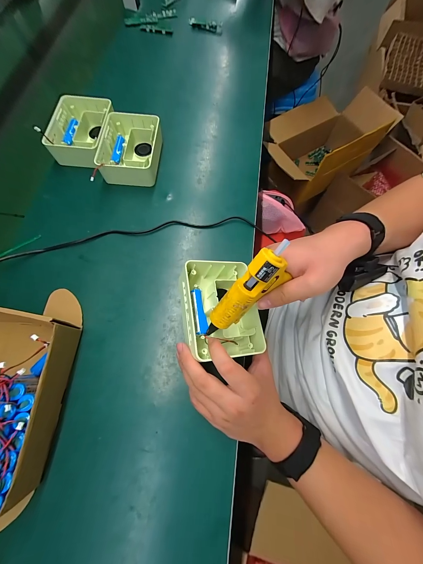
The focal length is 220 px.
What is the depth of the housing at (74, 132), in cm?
45.8
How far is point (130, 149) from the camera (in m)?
0.427
